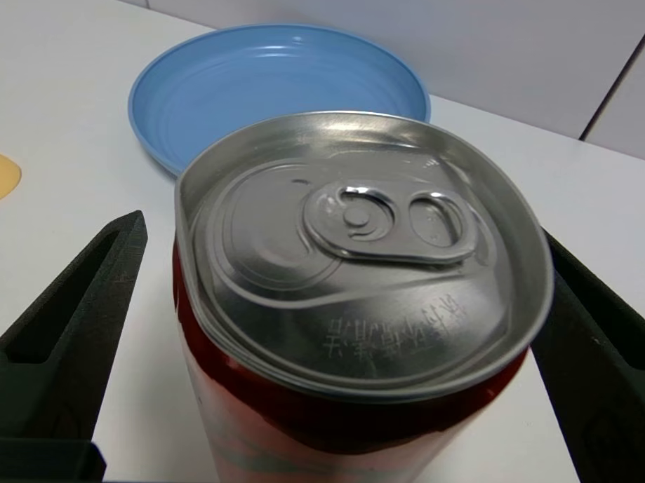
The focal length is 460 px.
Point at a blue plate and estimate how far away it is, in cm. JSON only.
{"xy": [248, 74], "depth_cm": 37.1}
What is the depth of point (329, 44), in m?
0.37
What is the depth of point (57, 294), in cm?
8.7
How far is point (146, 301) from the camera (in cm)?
23.8
